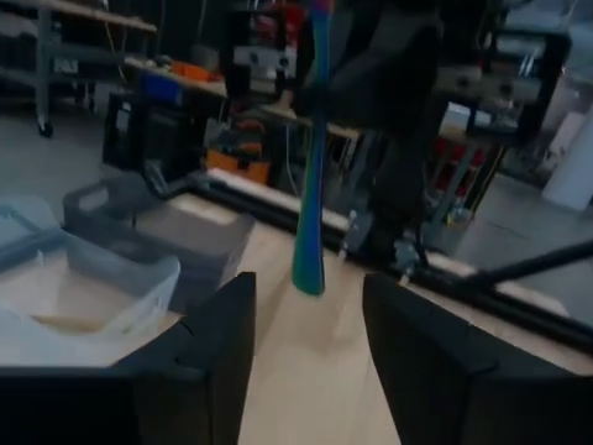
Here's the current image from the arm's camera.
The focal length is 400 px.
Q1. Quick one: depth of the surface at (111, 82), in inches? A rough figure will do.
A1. 144 inches

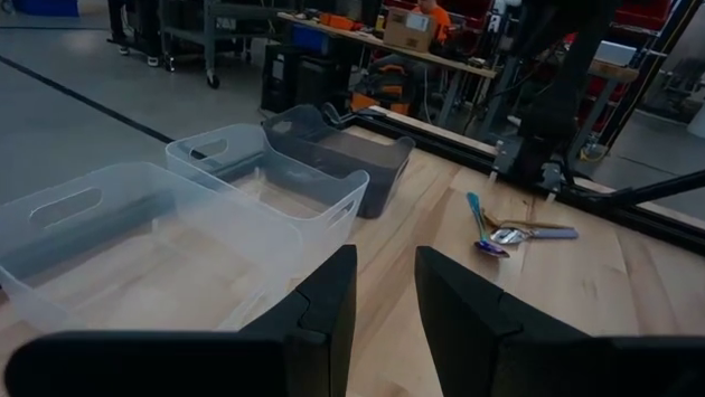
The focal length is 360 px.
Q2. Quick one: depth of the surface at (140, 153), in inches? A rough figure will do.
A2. 85 inches

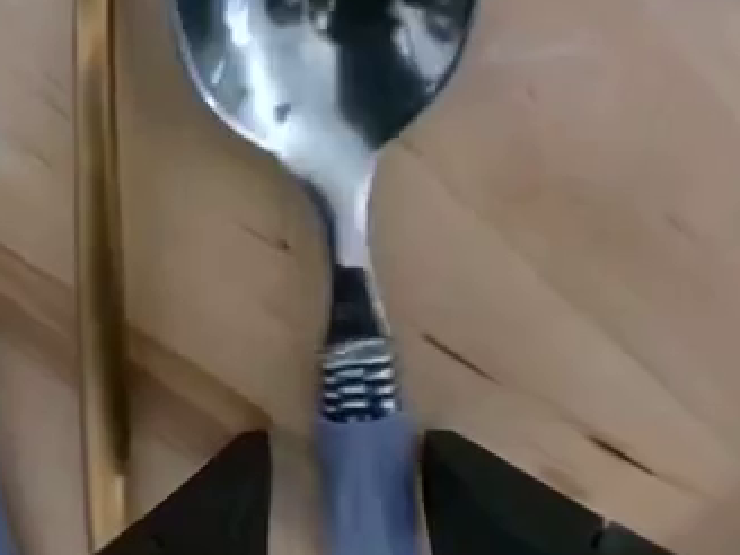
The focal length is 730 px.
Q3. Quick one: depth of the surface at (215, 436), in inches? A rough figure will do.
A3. 4 inches

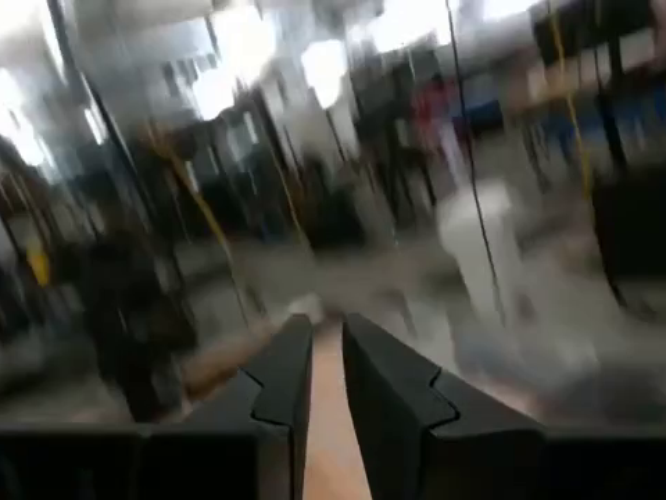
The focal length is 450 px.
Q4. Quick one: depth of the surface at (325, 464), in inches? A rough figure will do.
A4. 19 inches

